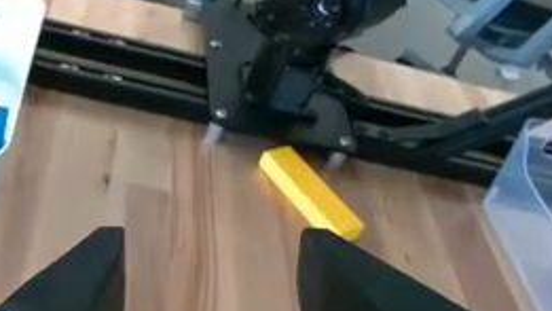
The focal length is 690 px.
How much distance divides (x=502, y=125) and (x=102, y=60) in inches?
13.31

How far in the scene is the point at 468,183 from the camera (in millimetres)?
640

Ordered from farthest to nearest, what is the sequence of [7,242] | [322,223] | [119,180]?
[322,223] > [119,180] > [7,242]

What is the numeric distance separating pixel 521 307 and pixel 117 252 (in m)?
0.497

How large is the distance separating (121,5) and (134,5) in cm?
1.6

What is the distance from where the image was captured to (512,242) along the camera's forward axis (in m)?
0.580

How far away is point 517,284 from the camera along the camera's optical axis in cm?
55.8

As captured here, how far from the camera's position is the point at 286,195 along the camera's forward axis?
0.536 meters

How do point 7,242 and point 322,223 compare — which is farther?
point 322,223

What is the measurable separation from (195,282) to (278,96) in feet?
0.615

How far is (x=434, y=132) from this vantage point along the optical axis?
0.613 metres

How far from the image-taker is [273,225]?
0.506 m

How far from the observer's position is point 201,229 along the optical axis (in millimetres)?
477

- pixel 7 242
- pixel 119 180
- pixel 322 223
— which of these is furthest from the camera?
pixel 322 223

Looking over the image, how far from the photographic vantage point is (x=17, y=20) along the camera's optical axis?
48.6 centimetres

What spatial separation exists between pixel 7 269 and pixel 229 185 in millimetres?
187

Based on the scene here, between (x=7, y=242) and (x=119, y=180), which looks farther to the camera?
(x=119, y=180)

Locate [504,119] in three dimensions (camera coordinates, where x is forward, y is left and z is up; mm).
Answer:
(602, -184, 30)

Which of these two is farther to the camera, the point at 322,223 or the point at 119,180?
the point at 322,223

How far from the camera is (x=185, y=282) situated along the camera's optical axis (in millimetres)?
435

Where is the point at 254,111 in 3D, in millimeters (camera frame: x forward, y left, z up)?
(568, 20, 37)

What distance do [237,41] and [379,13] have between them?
0.163 metres

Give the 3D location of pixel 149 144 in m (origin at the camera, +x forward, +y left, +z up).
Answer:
(0.524, 0.100, 0.008)
